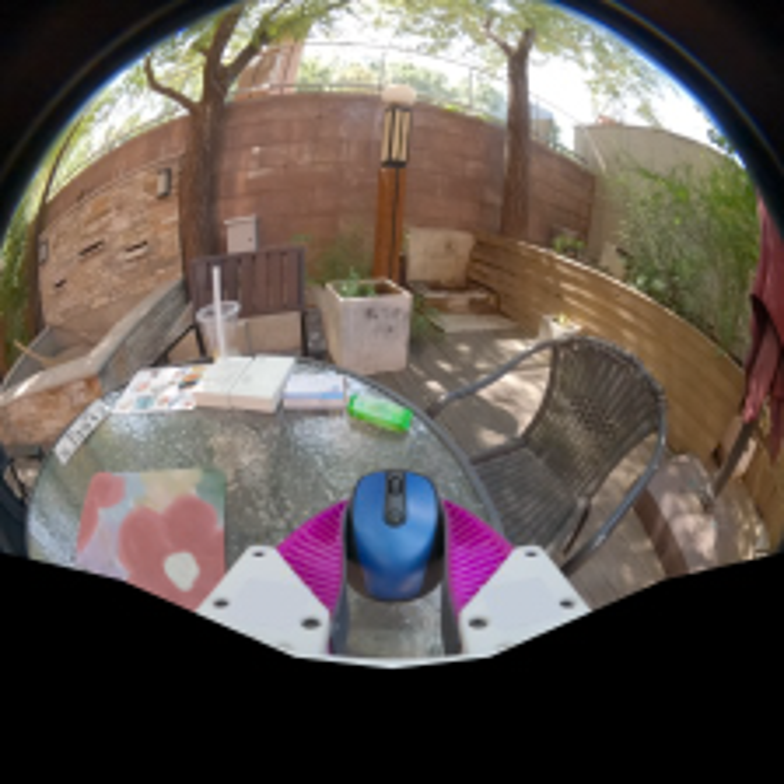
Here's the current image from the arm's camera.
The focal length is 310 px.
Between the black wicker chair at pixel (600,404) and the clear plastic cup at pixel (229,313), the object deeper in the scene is the black wicker chair.
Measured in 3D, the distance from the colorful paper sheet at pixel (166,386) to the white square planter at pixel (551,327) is 252.6 cm.
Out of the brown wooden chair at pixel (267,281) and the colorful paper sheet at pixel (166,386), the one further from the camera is the brown wooden chair.
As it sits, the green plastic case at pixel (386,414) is 1.6 cm tall.
